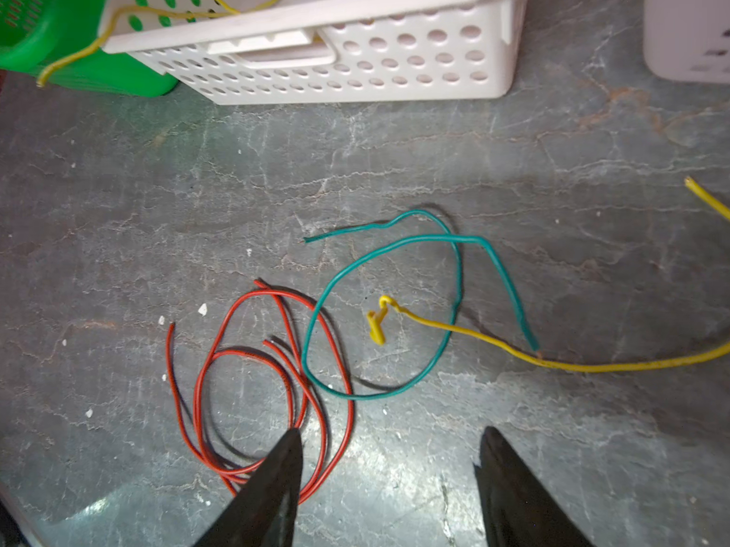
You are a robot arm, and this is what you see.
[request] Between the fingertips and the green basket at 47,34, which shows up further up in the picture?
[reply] In the picture, the green basket at 47,34 appears further up.
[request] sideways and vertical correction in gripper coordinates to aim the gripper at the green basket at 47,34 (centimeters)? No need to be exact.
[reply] The in-plane displacement from the gripper axis to the green basket at 47,34 amounts to 22 cm left and 12 cm up.
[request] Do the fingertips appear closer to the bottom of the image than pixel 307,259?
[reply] Yes.
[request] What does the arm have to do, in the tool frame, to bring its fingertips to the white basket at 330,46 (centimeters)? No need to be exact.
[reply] Using the gripper's own axes, the move from the fingertips to the white basket at 330,46 is 3 cm left, 11 cm up and 13 cm forward.
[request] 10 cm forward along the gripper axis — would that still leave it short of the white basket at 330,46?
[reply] yes
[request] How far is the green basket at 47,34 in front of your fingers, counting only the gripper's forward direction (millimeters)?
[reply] 179 mm from the fingertips.
